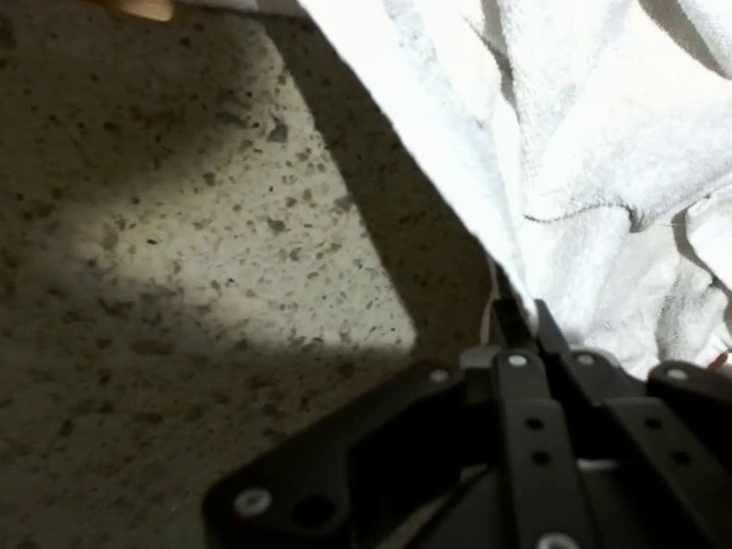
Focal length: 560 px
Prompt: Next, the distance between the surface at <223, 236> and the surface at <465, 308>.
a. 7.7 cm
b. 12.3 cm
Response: b

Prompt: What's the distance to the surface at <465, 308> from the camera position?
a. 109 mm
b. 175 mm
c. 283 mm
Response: c

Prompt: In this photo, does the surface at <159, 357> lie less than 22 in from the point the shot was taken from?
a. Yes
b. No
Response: a

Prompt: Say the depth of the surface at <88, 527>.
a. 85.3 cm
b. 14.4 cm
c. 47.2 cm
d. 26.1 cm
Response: d

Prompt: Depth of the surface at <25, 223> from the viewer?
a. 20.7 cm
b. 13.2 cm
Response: a

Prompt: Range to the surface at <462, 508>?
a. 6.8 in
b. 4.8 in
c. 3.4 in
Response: c

